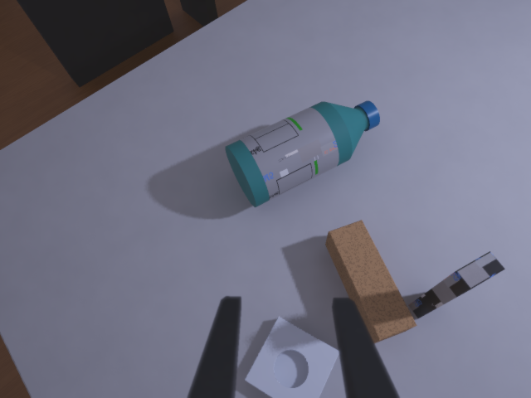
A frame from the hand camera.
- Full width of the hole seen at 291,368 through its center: 30 mm
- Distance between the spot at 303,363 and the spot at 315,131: 213 mm
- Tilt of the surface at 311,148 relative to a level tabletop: 40 deg
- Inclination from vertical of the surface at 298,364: 90 deg
